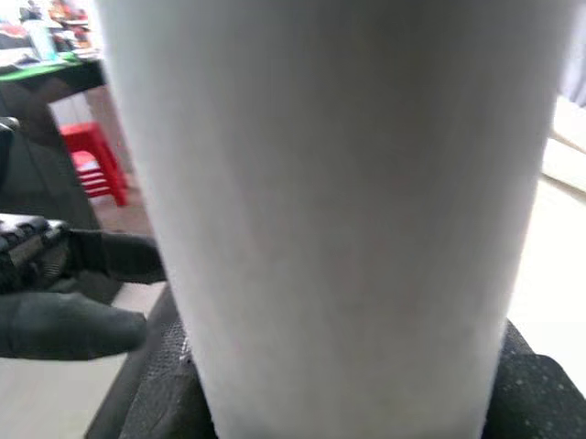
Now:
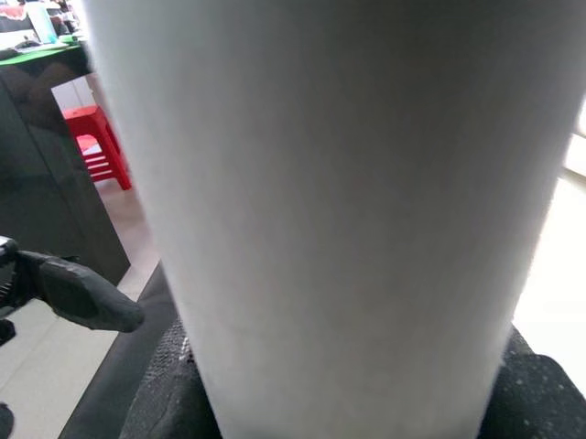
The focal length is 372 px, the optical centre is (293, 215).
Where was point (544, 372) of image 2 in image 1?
on the gripper
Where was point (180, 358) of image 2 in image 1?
on the gripper
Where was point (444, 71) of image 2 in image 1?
out of view
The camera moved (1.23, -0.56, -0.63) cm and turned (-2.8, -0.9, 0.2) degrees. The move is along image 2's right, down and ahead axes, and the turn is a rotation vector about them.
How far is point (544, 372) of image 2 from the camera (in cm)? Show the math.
In image 1: it moves with the camera, so can't triangulate
Depth: about 6.2 cm
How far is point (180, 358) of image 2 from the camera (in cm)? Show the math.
In image 1: it moves with the camera, so can't triangulate
Depth: about 6.6 cm
